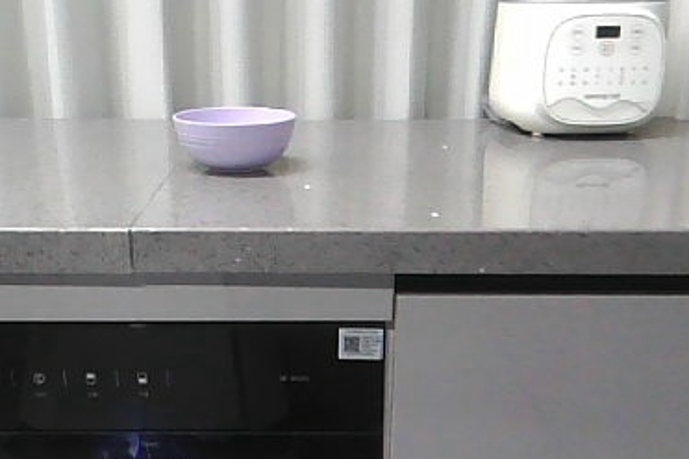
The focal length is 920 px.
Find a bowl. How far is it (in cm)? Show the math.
Location: (230, 139)
Edge pixels: (180, 138), (289, 138)
Size in the image = 289 - 180 = 109 px
Actual size ≈ 11.4 cm
Distance = focal length · actual size / size in the image = 920 · 11.4 / 109 = 96.2 cm
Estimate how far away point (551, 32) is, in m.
1.11
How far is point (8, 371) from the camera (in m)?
0.83
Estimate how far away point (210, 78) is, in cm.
137.7
